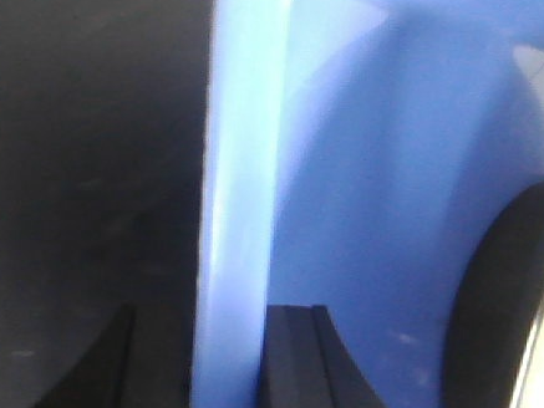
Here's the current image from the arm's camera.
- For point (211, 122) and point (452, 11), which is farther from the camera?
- In this photo, of point (211, 122) and point (452, 11), the more distant one is point (452, 11).
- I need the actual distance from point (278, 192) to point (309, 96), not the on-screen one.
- Measured point to point, point (278, 192) and point (309, 96) are 2.7 cm apart.
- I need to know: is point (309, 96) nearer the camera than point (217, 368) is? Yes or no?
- no
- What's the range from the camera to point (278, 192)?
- The distance from the camera to point (278, 192) is 16.4 cm.
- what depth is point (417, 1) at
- Seen from the camera, point (417, 1) lies at a depth of 15.4 cm.
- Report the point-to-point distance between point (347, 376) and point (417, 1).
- Measured point to point, point (347, 376) and point (417, 1) are 10.2 cm apart.
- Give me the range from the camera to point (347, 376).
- The estimated depth of point (347, 376) from the camera is 8.9 cm.
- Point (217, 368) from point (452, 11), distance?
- The vector from point (217, 368) to point (452, 11) has a length of 11.4 cm.
